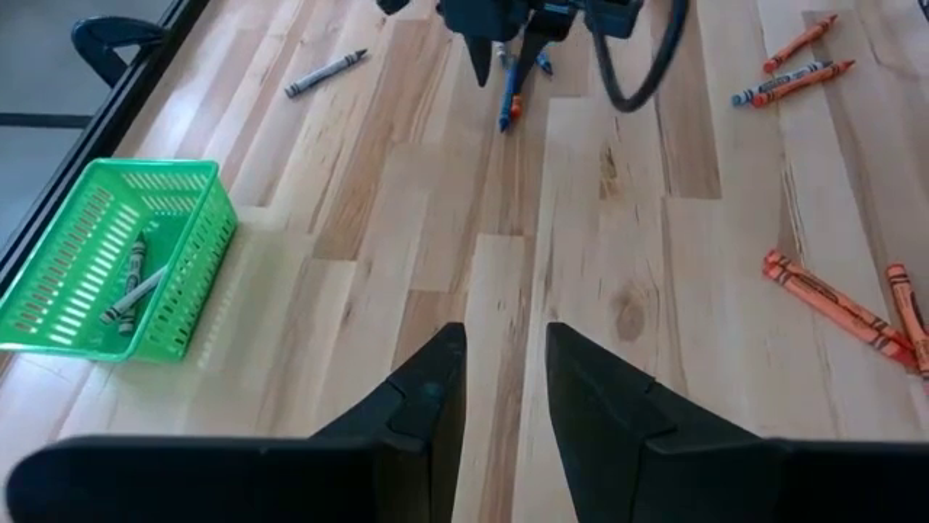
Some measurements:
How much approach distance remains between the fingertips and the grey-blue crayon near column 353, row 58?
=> To be level with the grey-blue crayon near column 353, row 58, the gripper must still advance 16.0 inches.
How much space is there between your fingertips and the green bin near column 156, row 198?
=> The green bin near column 156, row 198 lies roughly 15.2 inches from the fingertips.
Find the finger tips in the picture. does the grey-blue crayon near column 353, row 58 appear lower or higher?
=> The grey-blue crayon near column 353, row 58 is higher in the picture.
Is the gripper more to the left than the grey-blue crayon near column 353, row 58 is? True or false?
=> False.
